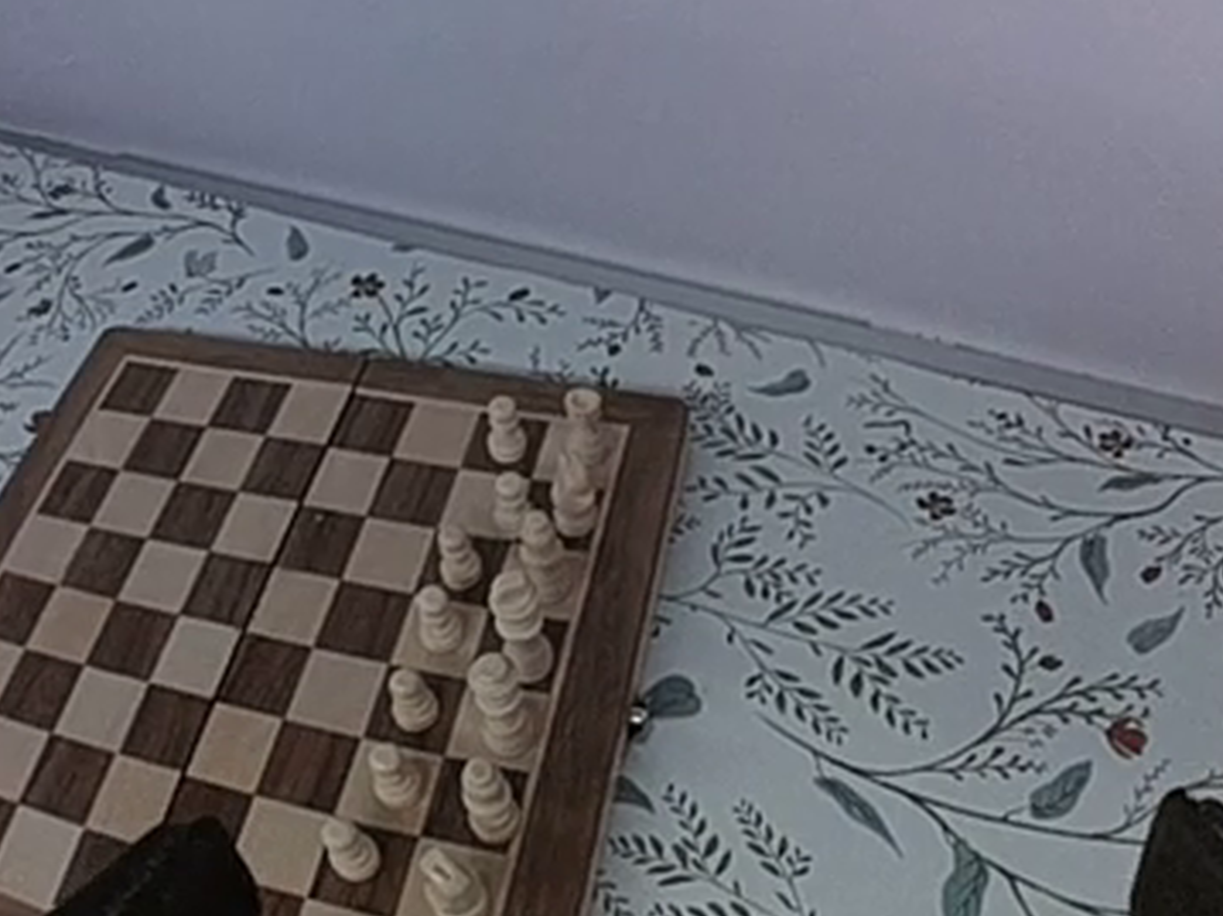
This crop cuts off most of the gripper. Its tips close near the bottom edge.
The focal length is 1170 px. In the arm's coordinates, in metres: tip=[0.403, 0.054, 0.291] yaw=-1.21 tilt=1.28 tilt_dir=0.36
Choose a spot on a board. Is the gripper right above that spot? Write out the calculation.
Board: at (155, 610)
Where the gripper would land: below the picture
Error right in the picture ≈ -0.200 m
Error up in the picture ≈ 0.190 m
Picture right, in the arm's axes = (cos(yaw), sin(yaw)) = (cos(-1.21), sin(-1.21)) = (0.353, -0.936)
Picture up, in the arm's axes = (-sin(yaw), cos(yaw)) = (0.936, 0.353)
Move = error right × picture right + error up × picture up = -0.200 × (0.353, -0.936) + 0.190 × (0.936, 0.353) = (0.107, 0.254) m
New position = tip + move = (0.403, 0.054) + (0.107, 0.254) = (0.510, 0.308) m
Length of the move = √(0.107² + 0.254²) = 0.276 m
Lined up (within 0.02 m)? 0.276 ≥ 0.02, so no
